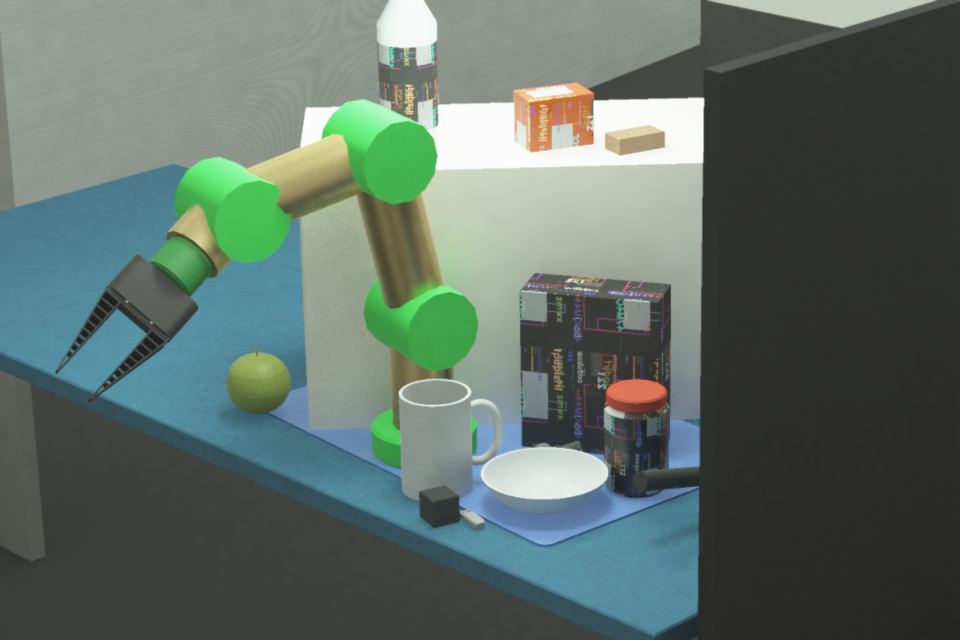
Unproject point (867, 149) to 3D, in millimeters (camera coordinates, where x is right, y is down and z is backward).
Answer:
(368, -162, -2469)

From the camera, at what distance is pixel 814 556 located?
2.570 meters

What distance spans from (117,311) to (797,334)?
1.261 m

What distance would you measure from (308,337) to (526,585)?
0.485m

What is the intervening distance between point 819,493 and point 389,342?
587 millimetres

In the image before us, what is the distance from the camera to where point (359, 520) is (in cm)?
285.9

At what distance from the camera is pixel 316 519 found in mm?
4885

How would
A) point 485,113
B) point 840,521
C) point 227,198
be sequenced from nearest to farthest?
point 840,521, point 227,198, point 485,113

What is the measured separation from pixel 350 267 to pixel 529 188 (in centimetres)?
22.5

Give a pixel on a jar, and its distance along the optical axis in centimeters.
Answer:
[635,434], 282.1 centimeters

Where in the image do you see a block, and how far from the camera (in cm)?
(439,506), 279.2 cm

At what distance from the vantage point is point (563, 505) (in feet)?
9.134

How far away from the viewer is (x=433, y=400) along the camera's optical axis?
2.893 meters

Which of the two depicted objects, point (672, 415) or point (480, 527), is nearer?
point (480, 527)

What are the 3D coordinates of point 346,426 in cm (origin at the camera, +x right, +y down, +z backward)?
(-15.7, 12.5, -305.2)

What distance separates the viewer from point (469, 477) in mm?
2868

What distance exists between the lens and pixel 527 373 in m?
2.959

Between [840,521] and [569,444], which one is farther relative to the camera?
[569,444]

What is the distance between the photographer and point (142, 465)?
202.30 inches
